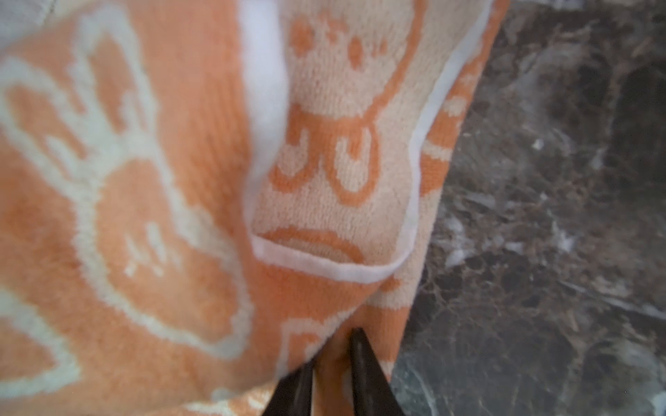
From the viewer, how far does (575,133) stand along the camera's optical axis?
93 millimetres

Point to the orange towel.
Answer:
(162, 180)

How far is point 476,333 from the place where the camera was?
0.099m

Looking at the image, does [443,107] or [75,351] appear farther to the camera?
[443,107]

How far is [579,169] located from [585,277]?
42mm

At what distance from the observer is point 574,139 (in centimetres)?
9.3

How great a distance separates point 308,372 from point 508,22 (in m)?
0.142

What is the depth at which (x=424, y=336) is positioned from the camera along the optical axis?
0.100 meters

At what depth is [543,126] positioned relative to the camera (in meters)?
0.094

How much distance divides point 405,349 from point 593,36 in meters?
0.140

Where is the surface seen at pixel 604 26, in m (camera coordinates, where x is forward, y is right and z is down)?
(0.091, 0.107, -0.067)

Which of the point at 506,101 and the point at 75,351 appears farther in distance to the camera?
the point at 506,101

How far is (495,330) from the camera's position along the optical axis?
3.88 inches

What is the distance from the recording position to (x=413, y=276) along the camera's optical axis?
93 mm

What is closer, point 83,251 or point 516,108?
point 83,251

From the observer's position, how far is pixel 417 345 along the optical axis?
100mm

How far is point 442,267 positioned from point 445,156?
4.3cm

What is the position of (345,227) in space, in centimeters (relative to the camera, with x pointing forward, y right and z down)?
(8.3, 0.5, 0.7)
